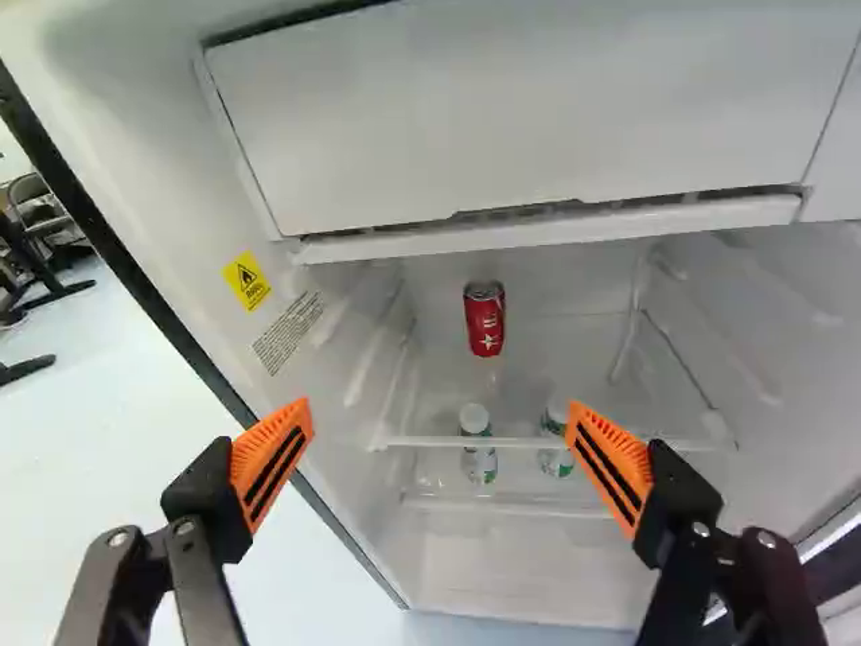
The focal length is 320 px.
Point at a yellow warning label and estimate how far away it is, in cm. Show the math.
Position in the image: (249, 279)
Endpoints: (233, 260), (261, 301)
Size in pixels = √((261 − 233)² + (301 − 260)²) = 50 px
Real size ≈ 3.2 cm
Distance = focal length × real size ÷ size in pixels = 320 × 3.2 ÷ 50 = 20.5 cm
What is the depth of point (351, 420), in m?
0.351
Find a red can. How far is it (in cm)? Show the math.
Position in the image: (483, 319)
Endpoints: (484, 283), (484, 357)
Size in pixels = 357 − 283 = 74 px
Real size ≈ 10.7 cm
Distance = focal length × real size ÷ size in pixels = 320 × 10.7 ÷ 74 = 46.3 cm
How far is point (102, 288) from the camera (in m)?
2.166
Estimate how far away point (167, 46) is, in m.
0.158
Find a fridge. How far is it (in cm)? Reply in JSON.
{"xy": [162, 175], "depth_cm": 16.1}
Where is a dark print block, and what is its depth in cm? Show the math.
Position in the image: (287, 334)
Endpoints: (278, 316), (302, 340)
Size in pixels = √((302 − 278)² + (340 − 316)²) = 34 px
Real size ≈ 2.8 cm
Distance = focal length × real size ÷ size in pixels = 320 × 2.8 ÷ 34 = 26.4 cm
